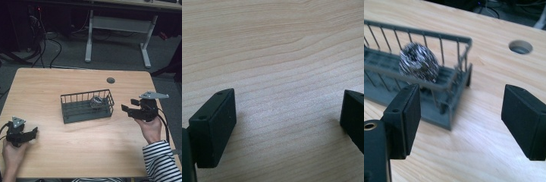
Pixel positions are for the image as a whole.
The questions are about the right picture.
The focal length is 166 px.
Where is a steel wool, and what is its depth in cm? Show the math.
Pixel: (418, 67)
Opposite edges: (400, 56), (438, 66)
Apparent span = √((438 − 400)² + (66 − 56)²) = 39 px
Physical span ≈ 5.3 cm
Distance from the camera = focal length × physical span ÷ apparent span = 166 × 5.3 ÷ 39 = 22.6 cm
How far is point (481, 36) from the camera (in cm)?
39.2
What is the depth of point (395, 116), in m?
0.069
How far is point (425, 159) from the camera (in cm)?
23.0
